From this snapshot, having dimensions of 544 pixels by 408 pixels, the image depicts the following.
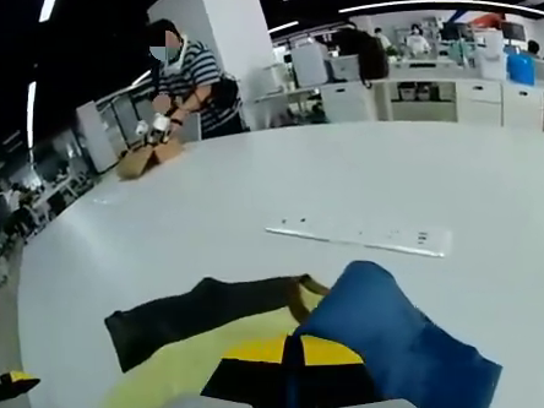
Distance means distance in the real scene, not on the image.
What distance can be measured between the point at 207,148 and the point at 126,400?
102.7cm

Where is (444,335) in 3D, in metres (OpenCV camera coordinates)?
(0.160, 0.122, 0.182)

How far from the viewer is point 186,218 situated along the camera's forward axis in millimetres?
584

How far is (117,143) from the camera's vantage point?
498.2cm

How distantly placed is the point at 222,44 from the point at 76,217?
2.29 meters

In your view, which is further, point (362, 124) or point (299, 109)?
point (299, 109)

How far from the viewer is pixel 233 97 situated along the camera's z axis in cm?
145.6

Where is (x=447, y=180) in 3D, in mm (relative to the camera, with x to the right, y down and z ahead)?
(330, -47, 409)

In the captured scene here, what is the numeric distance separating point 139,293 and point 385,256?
0.41 meters

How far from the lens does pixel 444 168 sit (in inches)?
17.62

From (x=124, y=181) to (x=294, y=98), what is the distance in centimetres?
246.6

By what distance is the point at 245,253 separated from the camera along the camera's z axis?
1.369 ft

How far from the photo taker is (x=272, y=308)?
0.986 feet

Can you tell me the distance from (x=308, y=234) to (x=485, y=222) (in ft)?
0.94

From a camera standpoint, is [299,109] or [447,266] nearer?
[447,266]

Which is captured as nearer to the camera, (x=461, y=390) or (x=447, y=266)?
(x=461, y=390)

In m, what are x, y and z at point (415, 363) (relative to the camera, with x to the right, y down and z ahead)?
(0.114, 0.128, 0.156)

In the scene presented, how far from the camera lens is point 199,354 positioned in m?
0.25

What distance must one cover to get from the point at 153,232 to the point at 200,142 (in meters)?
0.84

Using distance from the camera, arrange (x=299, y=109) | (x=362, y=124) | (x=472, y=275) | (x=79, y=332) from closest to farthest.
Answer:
(x=472, y=275), (x=79, y=332), (x=362, y=124), (x=299, y=109)

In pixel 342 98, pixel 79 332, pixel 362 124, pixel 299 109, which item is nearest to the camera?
pixel 79 332

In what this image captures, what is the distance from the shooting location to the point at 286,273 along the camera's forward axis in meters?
0.35

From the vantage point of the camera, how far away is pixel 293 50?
2.08 metres
